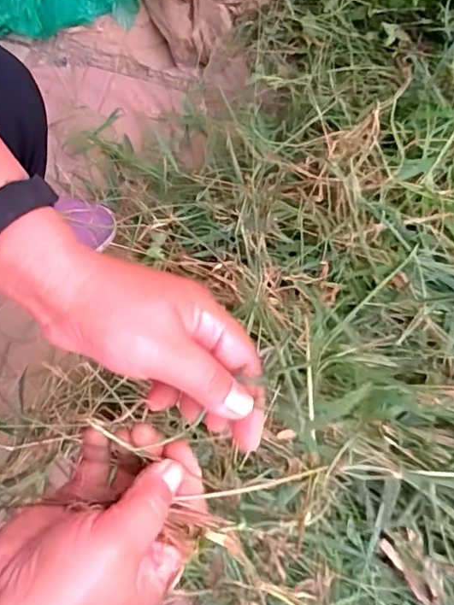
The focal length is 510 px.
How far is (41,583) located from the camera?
25.9 centimetres

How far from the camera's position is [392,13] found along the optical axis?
78.4 centimetres

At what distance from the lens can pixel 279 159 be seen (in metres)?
0.681

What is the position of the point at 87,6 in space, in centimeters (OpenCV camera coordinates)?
(-25.7, -54.3, 82.3)

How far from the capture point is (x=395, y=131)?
677mm

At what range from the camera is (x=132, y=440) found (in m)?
0.316

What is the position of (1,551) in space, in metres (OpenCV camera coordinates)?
(-0.127, 0.131, 0.281)

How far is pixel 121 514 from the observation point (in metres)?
0.283

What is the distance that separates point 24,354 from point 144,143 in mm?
401

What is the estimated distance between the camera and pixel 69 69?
2.772ft

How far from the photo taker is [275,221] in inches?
27.05

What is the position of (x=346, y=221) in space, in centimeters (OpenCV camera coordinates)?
(13.2, -10.8, 65.0)

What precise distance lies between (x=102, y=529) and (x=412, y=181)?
21.06 inches

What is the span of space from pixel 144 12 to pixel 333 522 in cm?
86.8

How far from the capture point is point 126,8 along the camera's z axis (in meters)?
0.876
